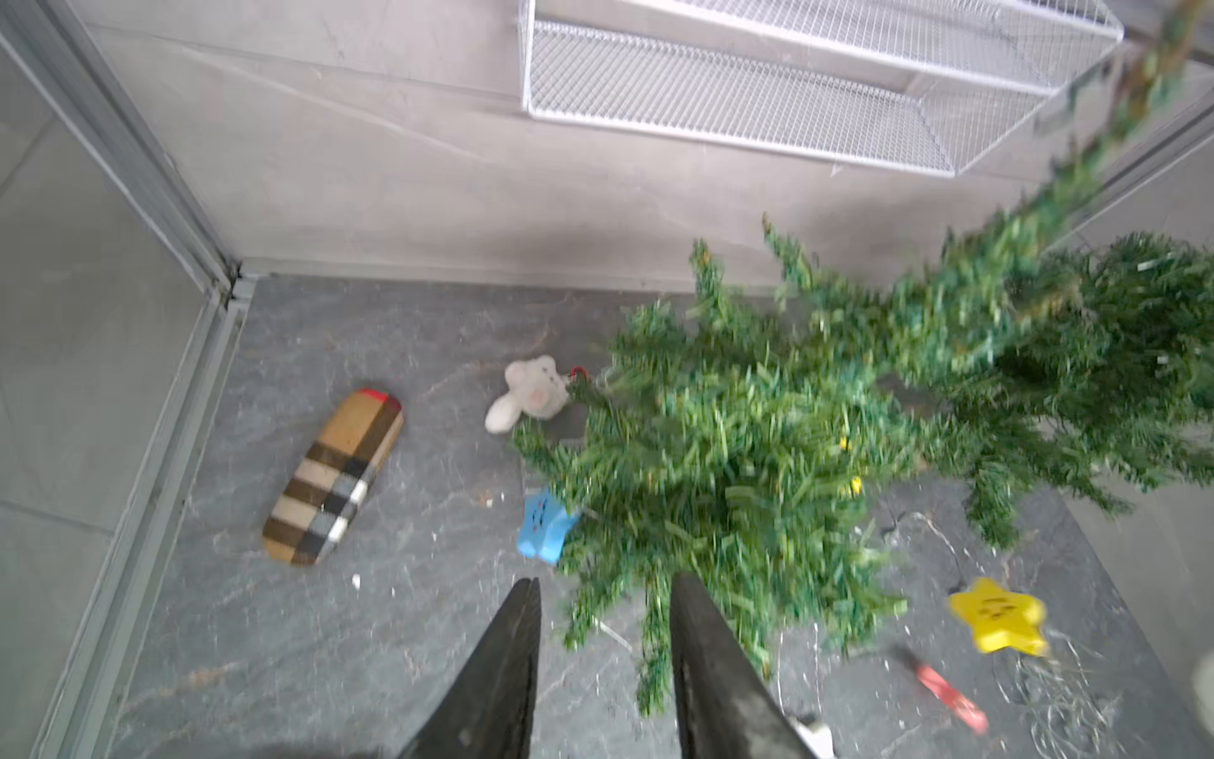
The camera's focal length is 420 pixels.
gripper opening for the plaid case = 6.3 centimeters
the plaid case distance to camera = 37.6 centimeters
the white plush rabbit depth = 46.7 centimeters
